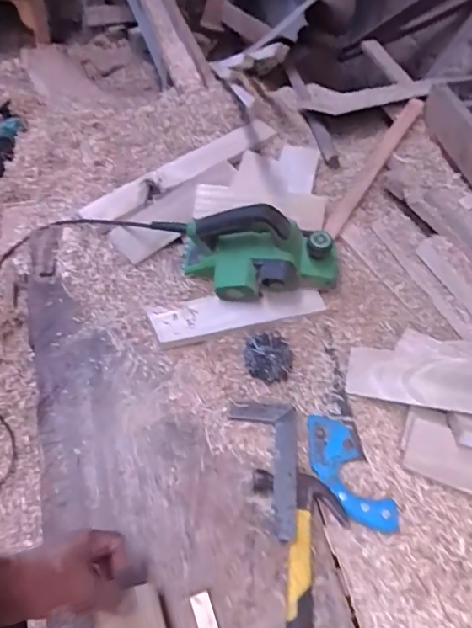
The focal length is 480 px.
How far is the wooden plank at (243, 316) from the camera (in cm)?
78.5
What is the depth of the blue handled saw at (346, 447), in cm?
70.7
